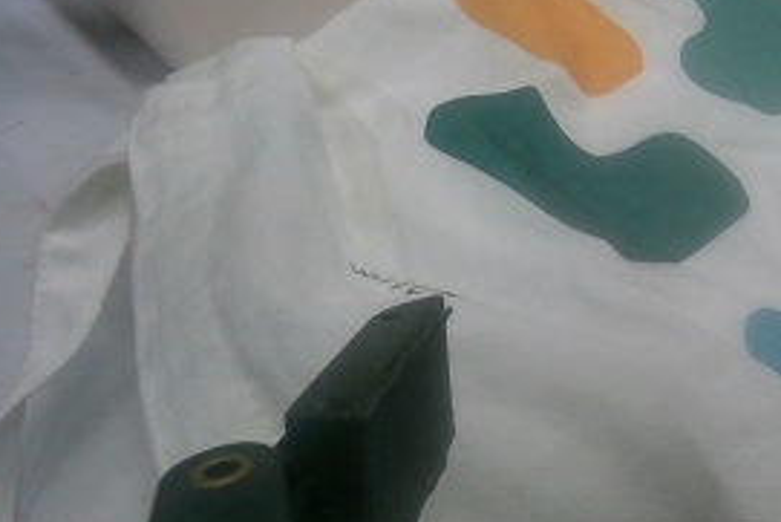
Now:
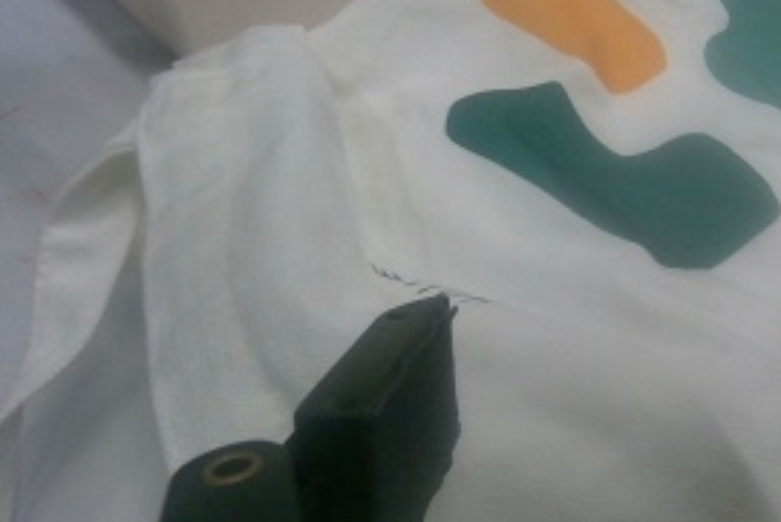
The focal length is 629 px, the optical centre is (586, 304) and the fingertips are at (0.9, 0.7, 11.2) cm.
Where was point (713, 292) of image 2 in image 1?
[678, 285]
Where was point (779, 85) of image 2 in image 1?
[753, 84]
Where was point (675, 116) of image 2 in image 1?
[650, 117]
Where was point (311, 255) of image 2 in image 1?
[291, 255]
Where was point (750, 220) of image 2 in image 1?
[720, 215]
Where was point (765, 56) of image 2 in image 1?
[740, 56]
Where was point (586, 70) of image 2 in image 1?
[563, 74]
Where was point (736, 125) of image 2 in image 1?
[709, 124]
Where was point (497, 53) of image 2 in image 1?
[476, 59]
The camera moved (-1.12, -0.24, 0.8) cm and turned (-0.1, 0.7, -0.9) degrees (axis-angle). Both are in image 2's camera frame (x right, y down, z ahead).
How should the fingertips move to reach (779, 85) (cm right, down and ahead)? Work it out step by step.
Match in image 1: (753, 84)
Lens distortion: small
Corrected for the turn = (753, 84) rotated by (0.1, -0.7, 0.9) degrees = (748, 86)
Parallax in x = 748 − 779 = -31 px
Pixels from centre = 748 − 586 = 162 px
Depth = (focal length × move right − pixels from centre × move ahead) / parallax = (629 × (-1.12) − 162 × 0.8) / (-31) = (-704.48 − 129.6) / (-31) = -834.08 / (-31) = 26.9 cm
Right of the camera = (x − centre x) × depth / focal length = (779 − 586) × 26.9 / 629 = 8.3 cm
Down from the camera = (y − centre y) × depth / focal length = (85 − 304) × 26.9 / 629 = -9.4 cm
From the fingertips = (right, down, depth) − fingertips = (8.3, -9.4, 26.9) − (0.9, 0.7, 11.2) = (7.4, -10.1, 15.7) cm
Between the fingers? no
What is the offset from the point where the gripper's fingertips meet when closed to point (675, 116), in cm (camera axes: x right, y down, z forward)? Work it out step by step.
Match in image 1: (650, 117)
Lens distortion: small
Corrected for the turn = (650, 117) rotated by (0.1, -0.7, 0.9) degrees = (645, 117)
Parallax in x = 645 − 675 = -30 px
Pixels from centre = 645 − 586 = 59 px
Depth = (focal length × move right − pixels from centre × move ahead) / parallax = (629 × (-1.12) − 59 × 0.8) / (-30) = (-704.48 − 47.2) / (-30) = -751.68 / (-30) = 25.1 cm
Right of the camera = (x − centre x) × depth / focal length = (675 − 586) × 25.1 / 629 = 3.6 cm
Down from the camera = (y − centre y) × depth / focal length = (116 − 304) × 25.1 / 629 = -7.5 cm
From the fingertips = (right, down, depth) − fingertips = (3.6, -7.5, 25.1) − (0.9, 0.7, 11.2) = (2.7, -8.2, 13.9) cm
Between the fingers? no
